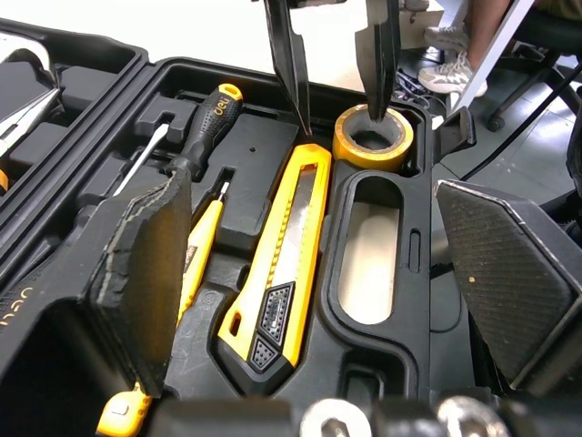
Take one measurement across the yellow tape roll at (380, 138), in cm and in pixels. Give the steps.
Physical size ≈ 4.5 cm
Endpoints: (335, 130), (410, 144)
Size in the image = √((410 - 335)² + (144 - 130)²) = 76 px
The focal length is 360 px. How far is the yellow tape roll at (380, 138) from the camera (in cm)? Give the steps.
Distance from the camera = focal length × physical size / size in the image = 360 × 4.5 / 76 = 21.3 cm
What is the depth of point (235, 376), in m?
0.14
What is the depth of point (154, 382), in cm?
6.9
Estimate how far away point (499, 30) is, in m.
1.14
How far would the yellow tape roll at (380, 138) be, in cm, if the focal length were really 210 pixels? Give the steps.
Distance from the camera = focal length × physical size / size in the image = 210 × 4.5 / 76 = 12.4 cm
